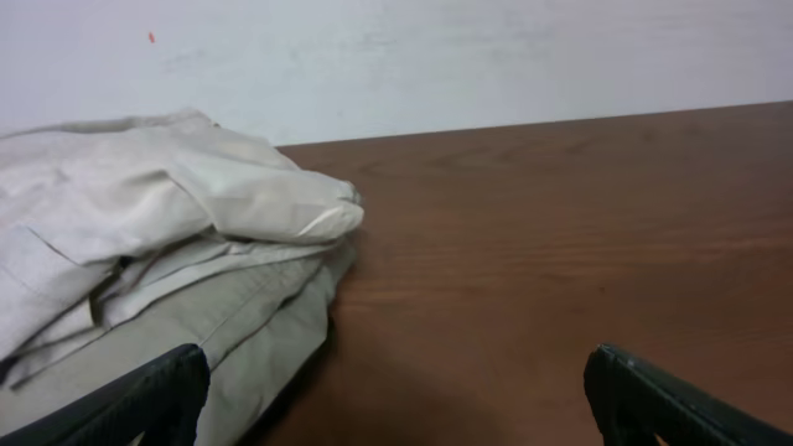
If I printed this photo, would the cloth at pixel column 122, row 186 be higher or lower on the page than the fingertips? higher
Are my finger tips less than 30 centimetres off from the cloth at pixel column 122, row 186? yes
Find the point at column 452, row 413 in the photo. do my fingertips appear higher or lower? higher
